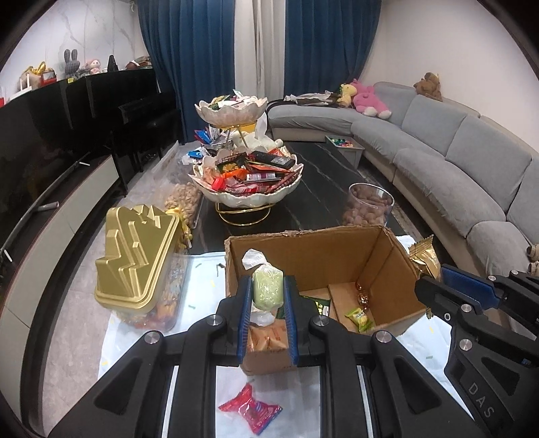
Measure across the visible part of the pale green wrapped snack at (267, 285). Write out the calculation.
Actual size ≈ 2.8 cm
Edge pixels: (267, 263), (268, 310)
Apparent size = √((268 − 267)² + (310 − 263)²) = 47 px
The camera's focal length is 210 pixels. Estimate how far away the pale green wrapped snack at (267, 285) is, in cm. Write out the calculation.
Depth = focal length × actual size ÷ apparent size = 210 × 2.8 ÷ 47 = 12.5 cm
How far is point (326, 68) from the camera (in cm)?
190.9
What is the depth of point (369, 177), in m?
1.539
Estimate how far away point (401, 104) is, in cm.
153.3
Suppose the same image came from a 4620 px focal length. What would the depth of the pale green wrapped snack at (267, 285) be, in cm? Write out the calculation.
Depth = focal length × actual size ÷ apparent size = 4620 × 2.8 ÷ 47 = 275.2 cm
